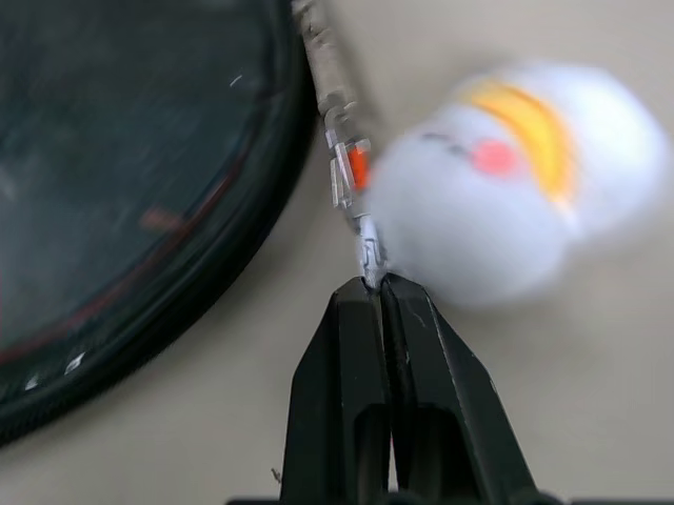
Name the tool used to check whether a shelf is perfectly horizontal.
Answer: A spirit level
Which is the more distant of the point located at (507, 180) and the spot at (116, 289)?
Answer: the spot at (116, 289)
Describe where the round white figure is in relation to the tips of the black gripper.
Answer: The round white figure is next to the gripper's tips, on their right side.
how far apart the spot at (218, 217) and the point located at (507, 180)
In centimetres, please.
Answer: around 7.3 centimetres
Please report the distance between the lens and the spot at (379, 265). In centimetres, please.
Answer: around 9.0 centimetres
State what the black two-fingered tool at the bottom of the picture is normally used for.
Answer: It is normally used for gripping and holding objects.
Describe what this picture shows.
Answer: A black gripper reaches toward a metallic strap with an orange piece, beside a round white figure with a yellow band and a large dark round-edged object on a pale surface.
